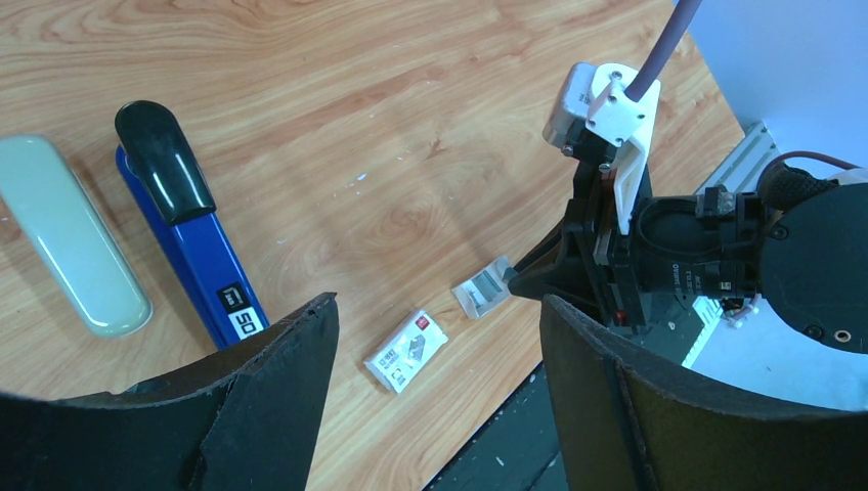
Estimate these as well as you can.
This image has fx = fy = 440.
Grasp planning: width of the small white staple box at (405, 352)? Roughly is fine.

About 3 cm, judging by the image.

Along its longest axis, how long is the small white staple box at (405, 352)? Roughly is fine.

It's 6 cm long.

